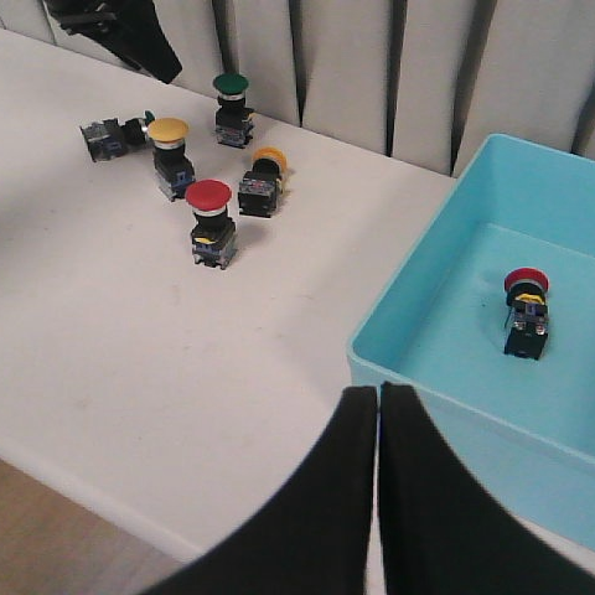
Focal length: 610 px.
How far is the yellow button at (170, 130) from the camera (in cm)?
56.3
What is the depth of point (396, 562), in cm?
8.0
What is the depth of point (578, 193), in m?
0.578
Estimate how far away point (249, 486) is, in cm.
41.6
